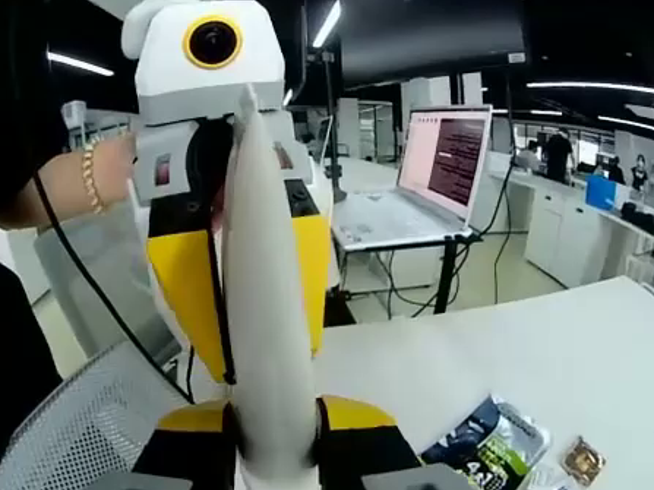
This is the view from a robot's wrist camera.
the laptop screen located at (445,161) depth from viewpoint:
62.5 cm.
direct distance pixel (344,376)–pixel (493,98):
559.5 cm.
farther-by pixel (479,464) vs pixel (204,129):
9.8 cm.
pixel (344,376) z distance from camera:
39.0 cm.
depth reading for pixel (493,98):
433.4 cm.
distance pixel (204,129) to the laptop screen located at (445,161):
59.4 cm.
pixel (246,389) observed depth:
7.6 cm.
